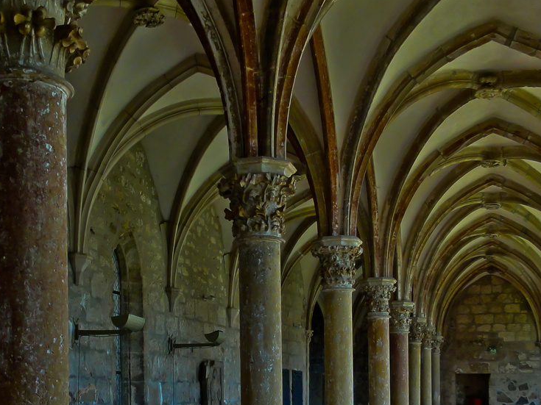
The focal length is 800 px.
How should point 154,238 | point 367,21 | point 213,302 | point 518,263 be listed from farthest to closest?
point 518,263 > point 213,302 > point 154,238 > point 367,21

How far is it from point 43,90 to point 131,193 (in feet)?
30.3

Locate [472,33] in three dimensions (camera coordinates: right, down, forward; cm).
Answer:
(246, -206, 1005)

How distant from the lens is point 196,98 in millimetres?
11560

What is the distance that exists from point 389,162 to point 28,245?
10374 millimetres

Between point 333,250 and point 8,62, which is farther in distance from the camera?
point 333,250

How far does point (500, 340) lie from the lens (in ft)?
97.1

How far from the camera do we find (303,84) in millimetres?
9504

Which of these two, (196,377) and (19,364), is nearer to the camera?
(19,364)

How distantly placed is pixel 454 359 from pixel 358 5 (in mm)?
23224

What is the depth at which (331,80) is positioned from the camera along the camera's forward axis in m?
9.49

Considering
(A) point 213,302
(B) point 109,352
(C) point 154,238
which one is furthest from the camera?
(A) point 213,302

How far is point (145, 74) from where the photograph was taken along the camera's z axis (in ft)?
34.0

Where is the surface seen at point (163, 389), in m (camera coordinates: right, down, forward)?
(-1.75, 3.06, 12.74)

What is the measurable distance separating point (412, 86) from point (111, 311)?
5.31 meters

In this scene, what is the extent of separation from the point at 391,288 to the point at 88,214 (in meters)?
5.02

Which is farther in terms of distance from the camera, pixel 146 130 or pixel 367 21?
pixel 146 130

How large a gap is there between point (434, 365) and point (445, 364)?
415cm

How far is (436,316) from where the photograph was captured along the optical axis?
90.2 ft

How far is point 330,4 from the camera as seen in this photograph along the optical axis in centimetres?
741

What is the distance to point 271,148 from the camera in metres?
6.73

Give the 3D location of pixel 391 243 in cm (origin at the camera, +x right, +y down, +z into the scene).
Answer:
(199, 69, 1327)

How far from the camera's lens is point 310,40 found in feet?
28.8
